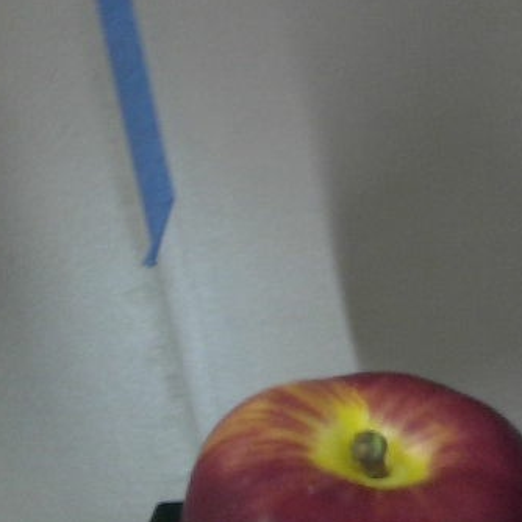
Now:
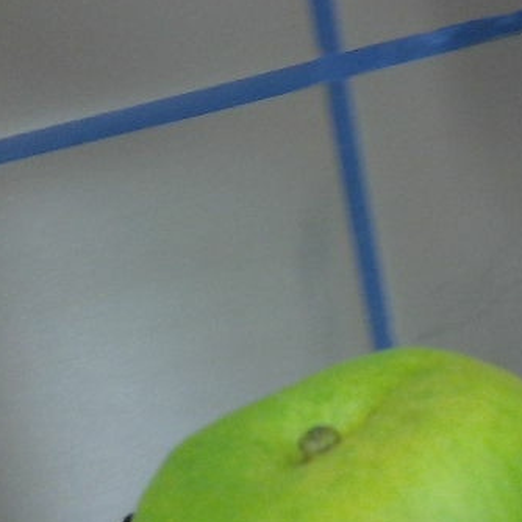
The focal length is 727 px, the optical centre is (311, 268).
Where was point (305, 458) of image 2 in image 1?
moved
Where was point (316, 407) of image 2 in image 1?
moved
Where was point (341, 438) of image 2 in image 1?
moved
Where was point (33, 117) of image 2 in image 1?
out of view
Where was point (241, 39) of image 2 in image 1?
out of view
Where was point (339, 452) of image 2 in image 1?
moved
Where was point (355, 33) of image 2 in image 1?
out of view
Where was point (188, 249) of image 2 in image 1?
out of view
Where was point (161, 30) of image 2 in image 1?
out of view
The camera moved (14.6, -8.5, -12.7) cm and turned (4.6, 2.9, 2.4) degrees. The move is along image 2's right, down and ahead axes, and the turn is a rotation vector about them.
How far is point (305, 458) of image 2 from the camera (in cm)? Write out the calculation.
Same point in image 1: it moved, so can't triangulate
Depth ≈ 12.3 cm
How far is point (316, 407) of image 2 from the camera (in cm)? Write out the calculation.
Same point in image 1: it moved, so can't triangulate
Depth ≈ 13.8 cm
